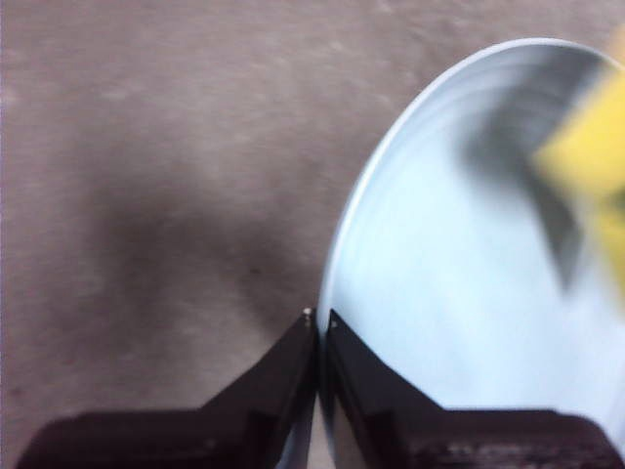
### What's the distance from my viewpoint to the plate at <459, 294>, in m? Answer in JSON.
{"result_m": 0.175}

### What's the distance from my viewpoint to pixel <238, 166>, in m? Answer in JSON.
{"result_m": 0.329}

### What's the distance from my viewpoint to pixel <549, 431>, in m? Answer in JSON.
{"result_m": 0.054}

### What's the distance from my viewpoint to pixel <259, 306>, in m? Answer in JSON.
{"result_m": 0.290}

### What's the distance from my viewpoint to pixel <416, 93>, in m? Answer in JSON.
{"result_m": 0.402}

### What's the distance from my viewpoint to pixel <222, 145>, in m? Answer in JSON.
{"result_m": 0.334}

